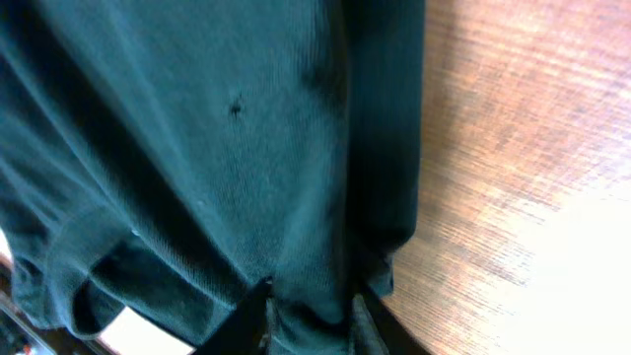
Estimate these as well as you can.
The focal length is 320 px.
pixel (x=192, y=40) or pixel (x=624, y=243) nearer to camera
Answer in a sentence. -> Checking pixel (x=192, y=40) against pixel (x=624, y=243), the one with less depth is pixel (x=624, y=243).
pixel (x=232, y=165) or pixel (x=625, y=87) nearer to camera
Answer in a sentence. -> Checking pixel (x=232, y=165) against pixel (x=625, y=87), the one with less depth is pixel (x=625, y=87).
Distance from pixel (x=545, y=297) to pixel (x=625, y=87)? [centimetres] Answer in a sentence. -> The vector from pixel (x=625, y=87) to pixel (x=545, y=297) has a length of 5.7 centimetres.
How far is pixel (x=545, y=297) from me, looking through this camera? [centimetres] Answer in a sentence. -> The distance from the camera to pixel (x=545, y=297) is 8.9 centimetres.
Distance from pixel (x=192, y=40) to pixel (x=629, y=214)? [centimetres] Answer in a sentence. -> Pixel (x=192, y=40) lies at a distance from pixel (x=629, y=214) of about 12.4 centimetres.
What's the camera's distance to pixel (x=318, y=35)? [centimetres] Answer in a sentence. -> In camera coordinates, pixel (x=318, y=35) has a depth of 7.8 centimetres.
